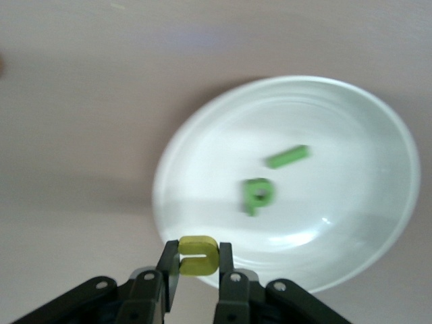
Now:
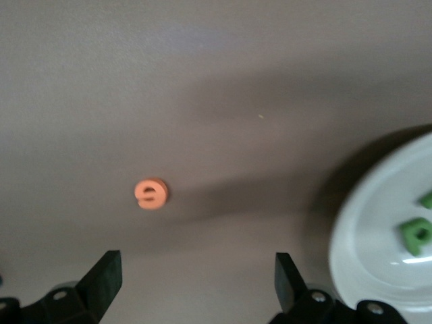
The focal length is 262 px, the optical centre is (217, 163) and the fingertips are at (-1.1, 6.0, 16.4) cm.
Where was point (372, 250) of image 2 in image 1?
[210, 201]
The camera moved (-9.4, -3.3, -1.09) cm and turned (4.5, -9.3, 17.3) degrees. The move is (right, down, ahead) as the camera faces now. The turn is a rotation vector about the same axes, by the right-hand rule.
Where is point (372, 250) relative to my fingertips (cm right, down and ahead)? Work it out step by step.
Same point in image 1: (210, 201)
Lens distortion: small
Without the rotation = (210, 201) rotated by (-4.5, 9.3, -17.3) degrees = (267, 217)
Shift in x = 267 − 372 = -105 px
Pixels from centre = 267 − 217 = 50 px
Depth = (focal length × move right − pixels from centre × move ahead) ÷ shift = (262 × (-9.4) − 50 × (-1.09)) ÷ (-105) = (-2462.8 − (-54.5)) ÷ (-105) = -2408.3 ÷ (-105) = 22.9 cm
Right of the camera ≈ 13.7 cm
Down from the camera ≈ 7.8 cm
Offset = (right, down, depth) − fingertips = (13.7, 7.8, 22.9) − (-1.1, 6.0, 16.4) = (14.8, 1.8, 6.5) cm
Between the fingers? no
